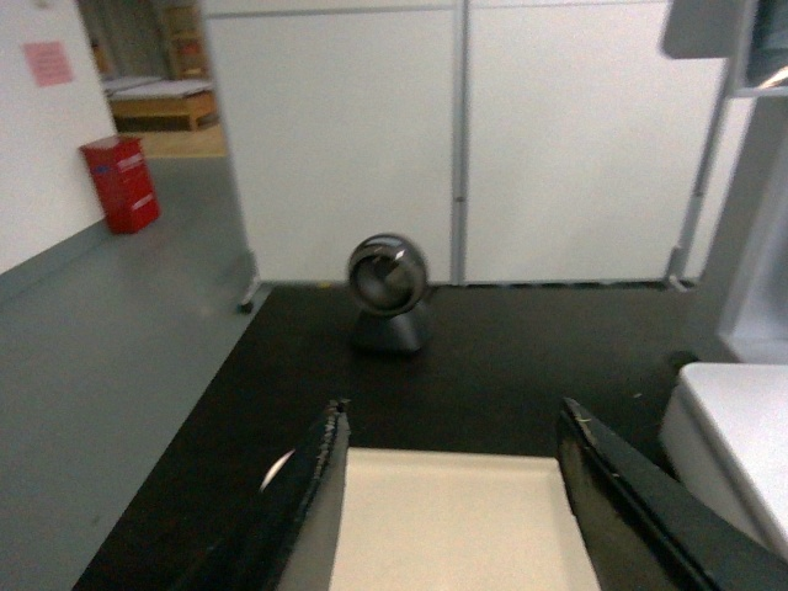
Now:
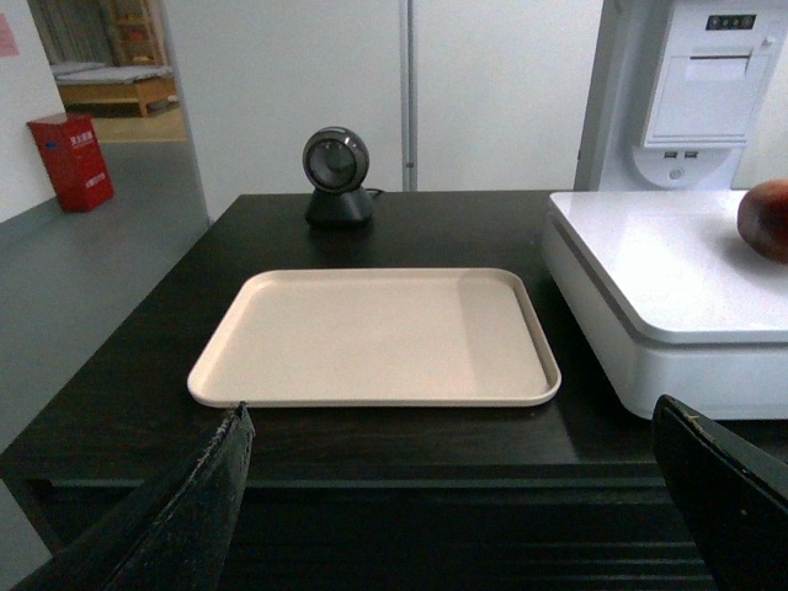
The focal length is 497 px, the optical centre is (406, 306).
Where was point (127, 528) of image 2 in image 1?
on the gripper
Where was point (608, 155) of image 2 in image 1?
[749, 295]
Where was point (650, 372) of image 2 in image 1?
out of view
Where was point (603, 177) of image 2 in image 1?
[738, 319]
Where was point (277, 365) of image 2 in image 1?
out of view
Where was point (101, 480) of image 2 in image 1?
out of view
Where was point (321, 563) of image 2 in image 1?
out of view
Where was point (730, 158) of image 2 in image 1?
out of view
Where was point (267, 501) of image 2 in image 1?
out of view
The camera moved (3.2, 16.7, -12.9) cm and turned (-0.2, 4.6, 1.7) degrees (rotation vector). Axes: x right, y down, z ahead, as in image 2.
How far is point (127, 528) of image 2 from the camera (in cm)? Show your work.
Same point in image 1: it moves with the camera, so can't triangulate
Depth: about 6.7 cm
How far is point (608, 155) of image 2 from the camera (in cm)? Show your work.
Same point in image 1: (749, 295)
Lens distortion: small
With the camera's turn undone = (749, 295) rotated by (0.2, -4.6, -1.7) degrees = (693, 285)
Disparity in y = 285 - 155 = 130 px
Pixels from centre = 285 - 306 = -21 px
Depth = (focal length * move down - pixels from centre * move ahead) / disparity = (497 * 16.7 - (-21) * (-12.9)) / 130 = (8299.9 - 270.9) / 130 = 8029 / 130 = 61.8 cm
